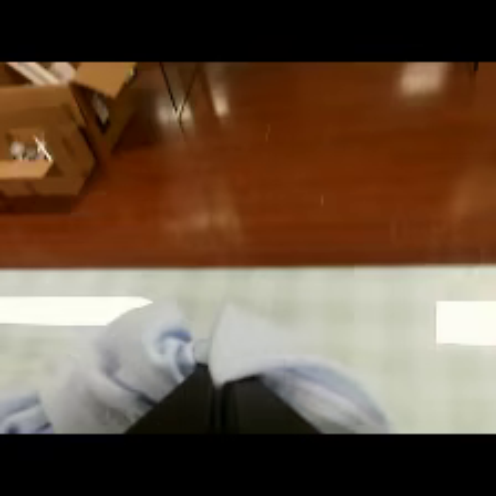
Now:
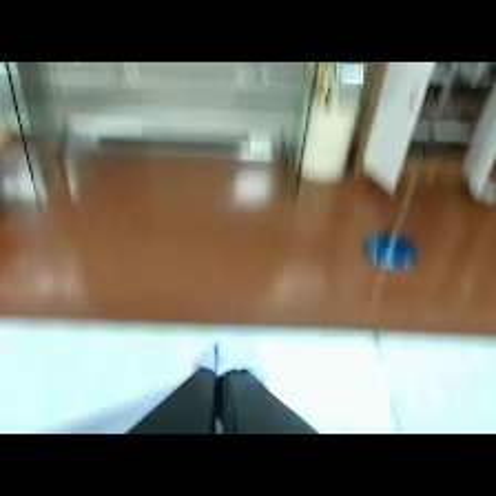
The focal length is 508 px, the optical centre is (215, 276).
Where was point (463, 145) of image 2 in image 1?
out of view
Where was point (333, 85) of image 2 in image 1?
out of view
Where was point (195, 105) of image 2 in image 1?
out of view
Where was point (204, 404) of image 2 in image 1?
on the gripper
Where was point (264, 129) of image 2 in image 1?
out of view
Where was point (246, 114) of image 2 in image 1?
out of view
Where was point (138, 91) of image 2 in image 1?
out of view
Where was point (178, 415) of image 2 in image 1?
on the gripper
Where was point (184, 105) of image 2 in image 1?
out of view
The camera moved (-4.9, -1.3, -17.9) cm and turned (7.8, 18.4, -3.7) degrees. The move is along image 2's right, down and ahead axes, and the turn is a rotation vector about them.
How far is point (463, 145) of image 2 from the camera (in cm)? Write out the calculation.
Match in image 1: out of view, so can't triangulate
Depth ≈ 106.2 cm
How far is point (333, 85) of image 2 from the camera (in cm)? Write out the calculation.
Match in image 1: out of view, so can't triangulate
Depth ≈ 88.7 cm
